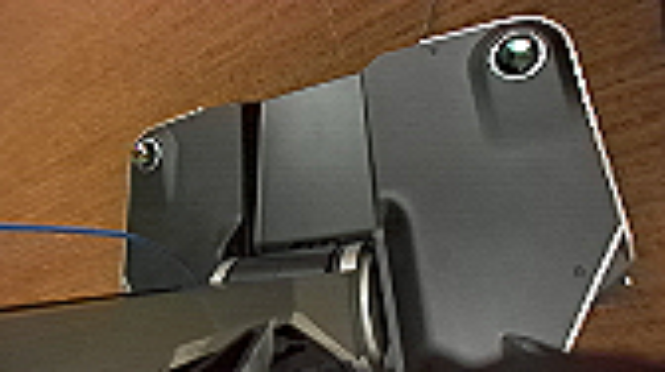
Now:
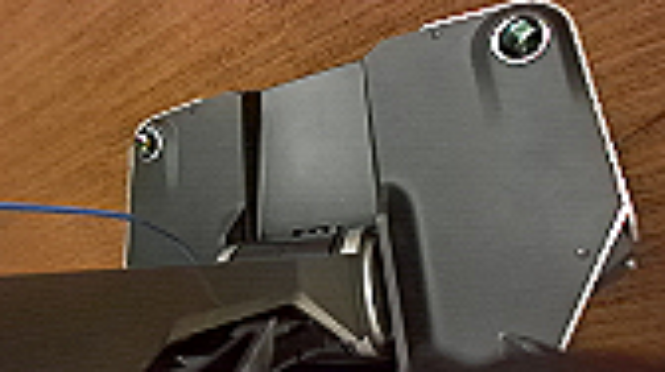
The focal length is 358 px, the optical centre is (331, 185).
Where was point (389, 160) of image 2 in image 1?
[387, 175]
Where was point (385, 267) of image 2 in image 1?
[381, 280]
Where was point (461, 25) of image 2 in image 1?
[457, 41]
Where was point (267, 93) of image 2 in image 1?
[266, 104]
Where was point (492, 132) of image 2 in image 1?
[489, 148]
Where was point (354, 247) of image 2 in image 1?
[351, 263]
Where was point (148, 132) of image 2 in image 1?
[147, 143]
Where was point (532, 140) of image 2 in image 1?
[529, 156]
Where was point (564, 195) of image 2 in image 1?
[561, 212]
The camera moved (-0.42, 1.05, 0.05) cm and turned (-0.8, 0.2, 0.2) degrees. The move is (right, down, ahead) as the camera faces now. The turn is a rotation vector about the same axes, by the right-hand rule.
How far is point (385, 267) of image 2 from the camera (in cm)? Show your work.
Same point in image 1: (381, 280)
Lens distortion: small
With the camera's turn undone = (381, 280) rotated by (0.8, -0.2, -0.2) degrees = (380, 274)
Parallax in y = 274 - 267 = 7 px, too small to triangulate
Depth ≈ 35.4 cm
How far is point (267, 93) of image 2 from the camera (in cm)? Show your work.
Same point in image 1: (266, 104)
Lens distortion: small
With the camera's turn undone = (266, 104) rotated by (0.8, -0.2, -0.2) degrees = (264, 99)
Parallax in y = 99 - 93 = 6 px, too small to triangulate
Depth ≈ 56.3 cm
